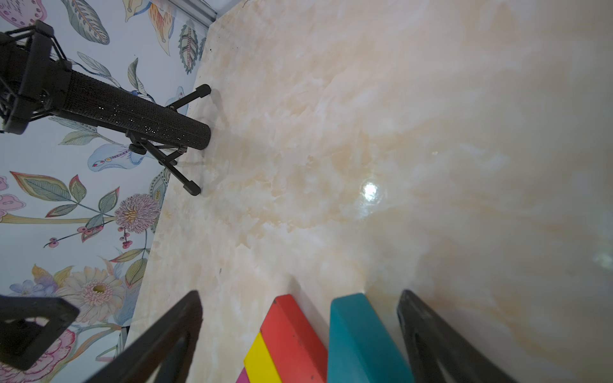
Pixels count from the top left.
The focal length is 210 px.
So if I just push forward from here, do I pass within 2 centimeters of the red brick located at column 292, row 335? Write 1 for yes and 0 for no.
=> 0
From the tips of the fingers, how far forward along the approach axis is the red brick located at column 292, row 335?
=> 0.6 inches.
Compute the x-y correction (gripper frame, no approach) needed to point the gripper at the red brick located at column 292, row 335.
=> 0.2 inches left, 1.8 inches down.
